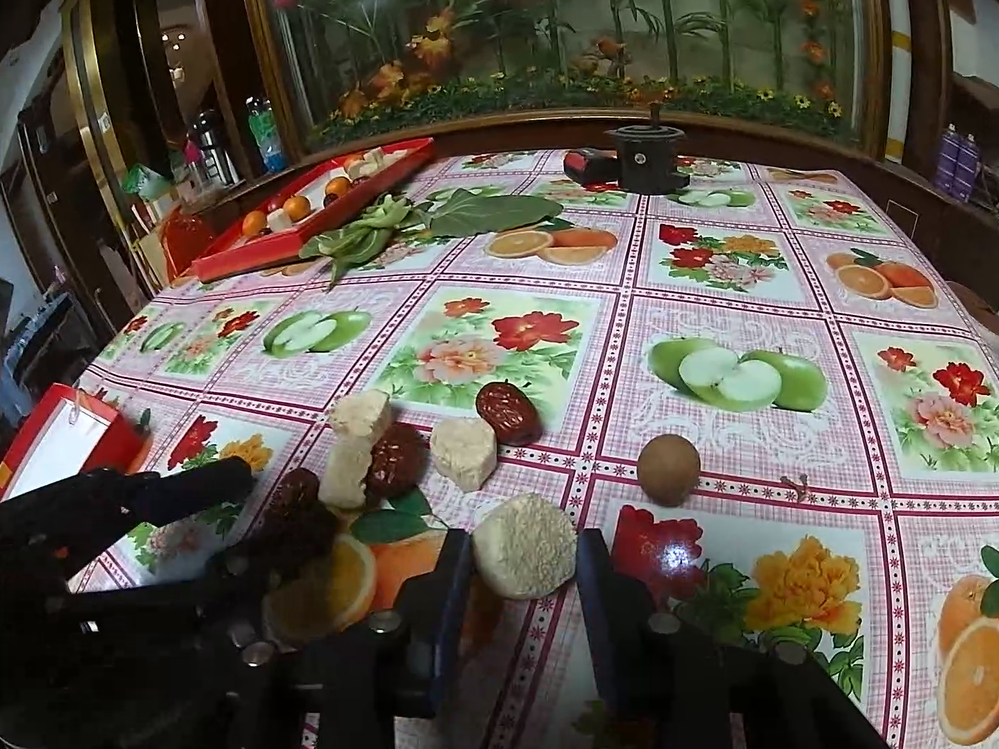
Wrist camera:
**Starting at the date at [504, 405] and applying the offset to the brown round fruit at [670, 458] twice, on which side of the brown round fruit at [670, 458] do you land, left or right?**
right

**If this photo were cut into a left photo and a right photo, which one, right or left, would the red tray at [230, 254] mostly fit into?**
left

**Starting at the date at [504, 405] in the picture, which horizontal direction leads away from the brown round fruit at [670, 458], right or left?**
left

